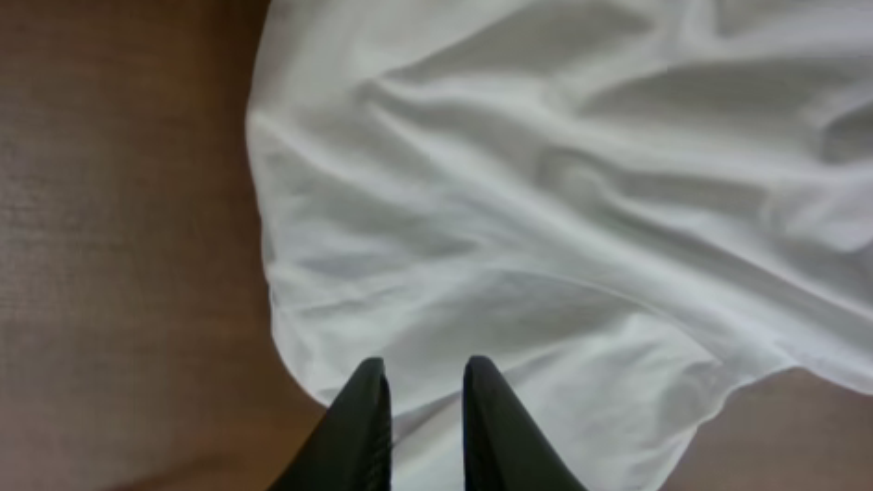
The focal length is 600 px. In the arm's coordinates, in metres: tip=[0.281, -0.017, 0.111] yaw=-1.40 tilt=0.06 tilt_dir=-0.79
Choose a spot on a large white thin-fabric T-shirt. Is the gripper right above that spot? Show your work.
Large white thin-fabric T-shirt: at (638, 106)
Spot straight below the gripper: (412, 130)
Gap right in the image ~ 0.079 m
Gap up in the image ~ 0.007 m
Image right, in the arm's axes = (cos(yaw), sin(yaw)) = (cos(-1.40), sin(-1.40)) = (0.170, -0.985)
Image up, in the arm's axes = (-sin(yaw), cos(yaw)) = (0.985, 0.170)
Move = gap right * image right + gap up * image up = 0.079 * (0.170, -0.985) + 0.007 * (0.985, 0.170) = (0.020, -0.077) m
Target = tip + move = (0.281, -0.017) + (0.020, -0.077) = (0.301, -0.094) m
Length of the move = sqrt(0.020**2 + (-0.077)**2) = 0.080 m
Lined up (within 0.02 m)? 0.080 >= 0.02, so no
